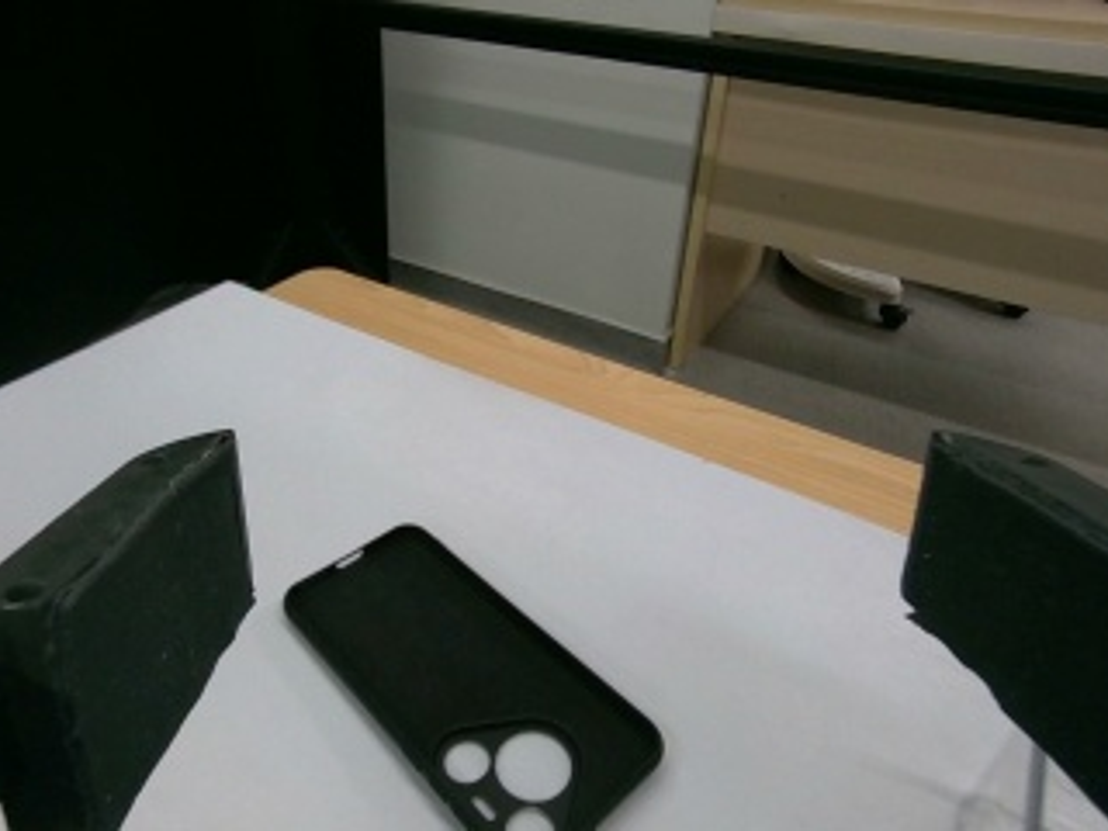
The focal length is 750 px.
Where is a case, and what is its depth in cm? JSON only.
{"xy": [469, 683], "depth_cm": 31.2}
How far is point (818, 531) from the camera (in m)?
0.39
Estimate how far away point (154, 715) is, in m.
0.07
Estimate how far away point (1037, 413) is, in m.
1.56
